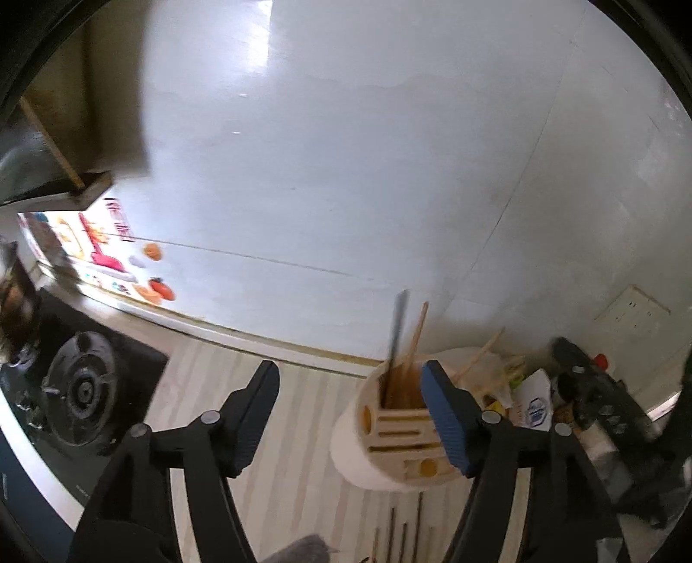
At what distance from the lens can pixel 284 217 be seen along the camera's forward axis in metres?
0.24

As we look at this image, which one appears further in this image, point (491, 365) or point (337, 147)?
point (491, 365)

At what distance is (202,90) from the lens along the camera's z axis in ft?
0.48

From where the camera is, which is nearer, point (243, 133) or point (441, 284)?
point (243, 133)

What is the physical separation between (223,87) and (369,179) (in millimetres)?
143

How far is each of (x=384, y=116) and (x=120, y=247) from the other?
412 mm

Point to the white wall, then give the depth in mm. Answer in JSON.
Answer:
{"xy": [346, 173], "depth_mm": 199}

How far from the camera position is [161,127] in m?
0.17

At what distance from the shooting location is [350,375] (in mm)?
450

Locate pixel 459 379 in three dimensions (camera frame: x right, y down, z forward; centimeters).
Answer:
(12.1, 9.4, 25.7)

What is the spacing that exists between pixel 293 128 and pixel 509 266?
0.24m

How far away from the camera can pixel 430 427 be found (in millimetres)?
220

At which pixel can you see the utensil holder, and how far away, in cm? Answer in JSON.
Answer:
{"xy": [368, 455], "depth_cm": 19.7}

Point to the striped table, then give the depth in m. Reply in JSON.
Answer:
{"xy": [303, 433], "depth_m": 0.374}

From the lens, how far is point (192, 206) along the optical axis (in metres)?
0.24

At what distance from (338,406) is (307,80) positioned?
42.9 cm

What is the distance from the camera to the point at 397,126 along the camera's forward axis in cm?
16.3

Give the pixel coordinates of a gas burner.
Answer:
(82,386)

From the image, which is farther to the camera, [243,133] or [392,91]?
[243,133]

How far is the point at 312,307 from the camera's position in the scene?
1.121 ft

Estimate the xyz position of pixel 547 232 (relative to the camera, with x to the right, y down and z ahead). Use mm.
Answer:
(196, -57, 201)

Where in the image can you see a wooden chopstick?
(416, 342)
